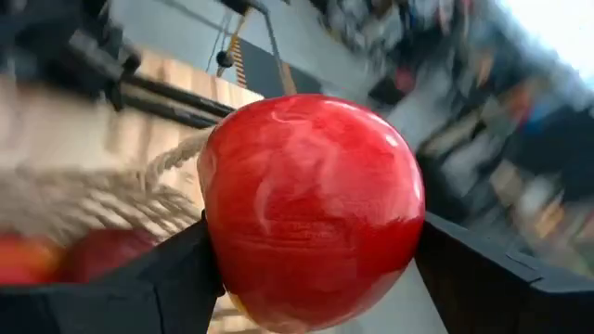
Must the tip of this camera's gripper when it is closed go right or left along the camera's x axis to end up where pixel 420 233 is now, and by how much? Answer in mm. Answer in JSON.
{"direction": "right", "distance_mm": 29}

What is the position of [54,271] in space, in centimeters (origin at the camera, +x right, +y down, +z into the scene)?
(-20.2, 8.6, 25.1)

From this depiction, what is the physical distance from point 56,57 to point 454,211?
2.58m

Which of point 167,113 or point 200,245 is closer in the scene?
point 200,245

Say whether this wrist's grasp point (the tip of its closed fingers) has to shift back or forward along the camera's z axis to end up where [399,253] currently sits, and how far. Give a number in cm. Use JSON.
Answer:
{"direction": "back", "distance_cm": 2.6}

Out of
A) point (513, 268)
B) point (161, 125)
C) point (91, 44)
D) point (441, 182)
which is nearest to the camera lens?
point (513, 268)

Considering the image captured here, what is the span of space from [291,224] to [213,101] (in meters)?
0.56

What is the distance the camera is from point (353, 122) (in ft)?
0.27

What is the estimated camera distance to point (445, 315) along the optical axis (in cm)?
8.5

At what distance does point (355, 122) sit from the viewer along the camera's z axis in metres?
0.08

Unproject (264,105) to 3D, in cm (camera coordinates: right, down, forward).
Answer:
(-0.8, -1.8, 8.5)

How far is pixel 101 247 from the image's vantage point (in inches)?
10.14

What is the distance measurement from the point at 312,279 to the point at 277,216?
0.061 ft

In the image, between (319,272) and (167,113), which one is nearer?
(319,272)

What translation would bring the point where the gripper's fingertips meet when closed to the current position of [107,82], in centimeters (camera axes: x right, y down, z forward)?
(-19.5, -10.5, 18.5)

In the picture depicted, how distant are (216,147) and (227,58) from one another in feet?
3.60

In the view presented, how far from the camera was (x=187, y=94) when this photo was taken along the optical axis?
0.56 meters

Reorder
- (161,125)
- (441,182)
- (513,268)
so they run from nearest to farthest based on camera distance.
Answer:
(513,268) < (161,125) < (441,182)

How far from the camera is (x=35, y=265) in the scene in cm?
25.0

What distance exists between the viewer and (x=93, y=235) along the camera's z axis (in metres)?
0.27

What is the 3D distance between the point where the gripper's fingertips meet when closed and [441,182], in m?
2.72

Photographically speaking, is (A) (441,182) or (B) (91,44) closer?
(B) (91,44)

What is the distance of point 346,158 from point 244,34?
3.00 meters

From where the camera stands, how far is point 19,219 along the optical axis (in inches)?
10.87

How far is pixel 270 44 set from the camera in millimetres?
3026

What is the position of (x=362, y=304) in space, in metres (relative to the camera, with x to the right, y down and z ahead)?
(0.019, 0.038, 0.085)

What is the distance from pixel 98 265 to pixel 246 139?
24.4 cm
